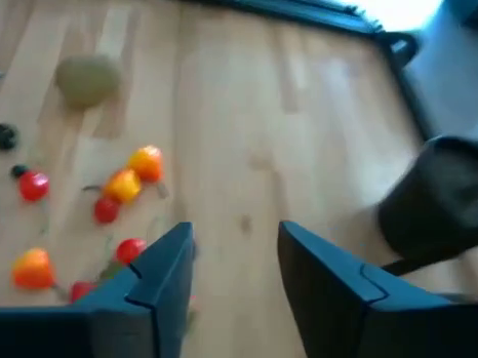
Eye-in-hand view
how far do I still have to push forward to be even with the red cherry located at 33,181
17.0 cm

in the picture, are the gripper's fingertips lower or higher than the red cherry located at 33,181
lower

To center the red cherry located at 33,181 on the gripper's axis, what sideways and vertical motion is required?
left by 16.1 cm, then down by 4.2 cm

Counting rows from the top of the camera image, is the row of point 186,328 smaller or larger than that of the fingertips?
larger

